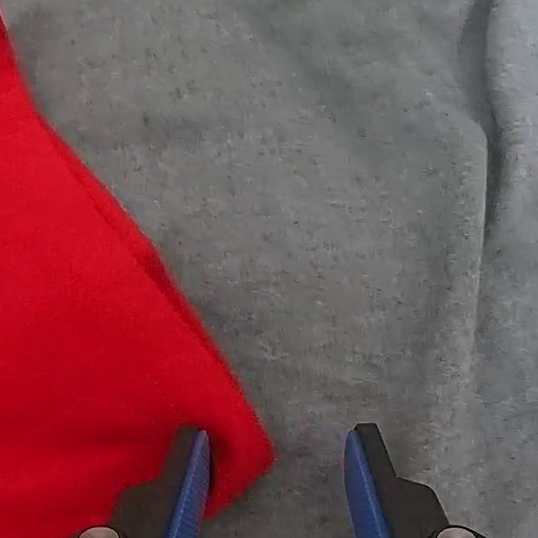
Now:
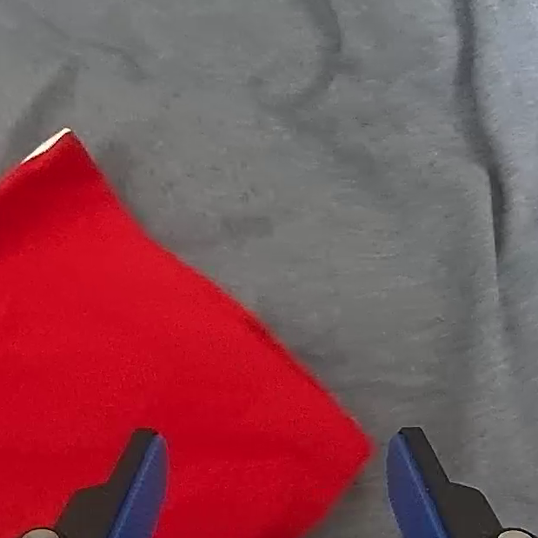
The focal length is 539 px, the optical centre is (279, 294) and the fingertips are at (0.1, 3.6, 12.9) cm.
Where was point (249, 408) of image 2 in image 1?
[127, 369]
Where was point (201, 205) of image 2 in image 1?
[120, 94]
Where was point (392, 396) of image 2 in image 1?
[315, 391]
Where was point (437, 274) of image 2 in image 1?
[404, 241]
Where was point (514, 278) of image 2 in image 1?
[500, 268]
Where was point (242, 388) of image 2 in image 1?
[122, 342]
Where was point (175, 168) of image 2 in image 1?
[101, 45]
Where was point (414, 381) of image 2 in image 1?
[348, 376]
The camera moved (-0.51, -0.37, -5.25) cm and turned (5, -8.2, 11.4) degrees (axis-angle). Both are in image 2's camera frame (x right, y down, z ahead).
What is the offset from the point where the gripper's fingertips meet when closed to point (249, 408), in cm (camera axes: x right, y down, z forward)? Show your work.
In image 1: (127, 369)
Lens distortion: too large to triangulate
Depth by eye ≈ 17.6 cm
Right of the camera = (x - centre x) * depth / focal length = (249 - 279) * 17.6 / 539 = -1.0 cm
Down from the camera = (y - centre y) * depth / focal length = (408 - 294) * 17.6 / 539 = 3.7 cm
From the fingertips = (right, down, depth) - fingertips = (-1.0, 3.7, 17.6) - (0.1, 3.6, 12.9) = (-1.1, 0.1, 4.7) cm
Between the fingers? no
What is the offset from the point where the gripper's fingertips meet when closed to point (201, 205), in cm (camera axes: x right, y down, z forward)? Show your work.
In image 1: (120, 94)
Lens distortion: too large to triangulate
Depth by eye ≈ 23.2 cm
Right of the camera = (x - centre x) * depth / focal length = (201 - 279) * 23.2 / 539 = -3.4 cm
Down from the camera = (y - centre y) * depth / focal length = (205 - 294) * 23.2 / 539 = -3.8 cm
From the fingertips = (right, down, depth) - fingertips = (-3.4, -3.8, 23.2) - (0.1, 3.6, 12.9) = (-3.5, -7.4, 10.3) cm
Between the fingers? no
